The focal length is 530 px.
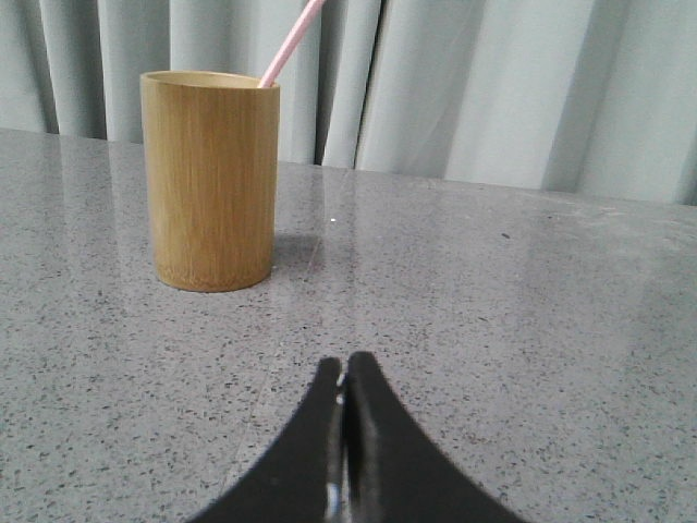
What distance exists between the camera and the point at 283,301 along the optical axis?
0.340 m

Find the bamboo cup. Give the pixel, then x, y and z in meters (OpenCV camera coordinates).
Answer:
(212,180), at (-0.077, -0.040, 0.313)

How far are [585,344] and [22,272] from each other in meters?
0.355

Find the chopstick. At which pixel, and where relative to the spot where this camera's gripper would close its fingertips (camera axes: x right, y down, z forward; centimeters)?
(291, 41), offset (-3.7, -16.3, 22.6)

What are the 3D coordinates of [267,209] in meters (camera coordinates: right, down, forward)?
(-0.050, -0.025, 0.349)

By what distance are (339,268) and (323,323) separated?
82mm

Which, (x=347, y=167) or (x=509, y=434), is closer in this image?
(x=509, y=434)

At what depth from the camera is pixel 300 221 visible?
1.583 ft

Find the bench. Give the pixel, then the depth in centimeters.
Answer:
(523, 328), 33.8 centimeters

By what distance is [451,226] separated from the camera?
1.675 ft

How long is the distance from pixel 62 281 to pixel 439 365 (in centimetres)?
23.8

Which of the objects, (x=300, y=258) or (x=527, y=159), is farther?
(x=527, y=159)

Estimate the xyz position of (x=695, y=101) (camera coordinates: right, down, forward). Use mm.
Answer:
(408, -171, 629)

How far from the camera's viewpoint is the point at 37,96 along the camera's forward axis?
0.696m

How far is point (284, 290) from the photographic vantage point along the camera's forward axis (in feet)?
1.163

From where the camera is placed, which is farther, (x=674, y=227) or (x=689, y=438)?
(x=674, y=227)

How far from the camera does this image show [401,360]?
29.3cm

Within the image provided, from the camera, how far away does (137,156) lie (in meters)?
0.632

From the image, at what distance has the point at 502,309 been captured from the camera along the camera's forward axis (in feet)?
1.180

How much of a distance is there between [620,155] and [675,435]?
0.506 meters
